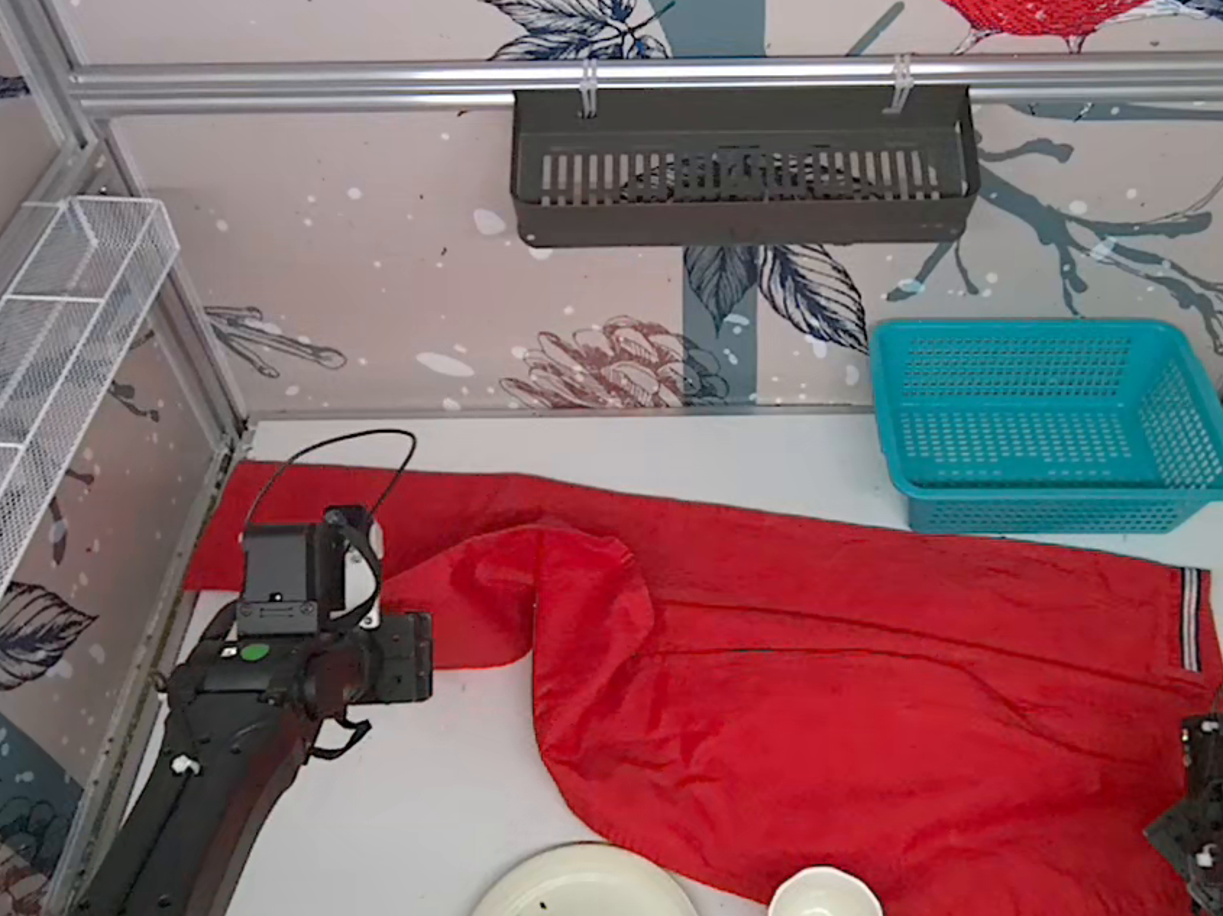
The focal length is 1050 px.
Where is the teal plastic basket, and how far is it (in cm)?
(1055, 423), 124.0 cm
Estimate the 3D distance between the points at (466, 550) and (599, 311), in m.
0.402
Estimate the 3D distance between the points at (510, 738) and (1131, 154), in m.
0.831
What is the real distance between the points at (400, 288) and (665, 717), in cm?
56.5
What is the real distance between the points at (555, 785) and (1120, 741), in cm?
49.5
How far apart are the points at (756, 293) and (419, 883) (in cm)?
70.5
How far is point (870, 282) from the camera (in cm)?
118.1
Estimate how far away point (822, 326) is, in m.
1.224
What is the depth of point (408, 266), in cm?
115.2
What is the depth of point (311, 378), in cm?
126.3
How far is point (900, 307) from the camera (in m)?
1.203
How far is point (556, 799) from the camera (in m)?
0.926
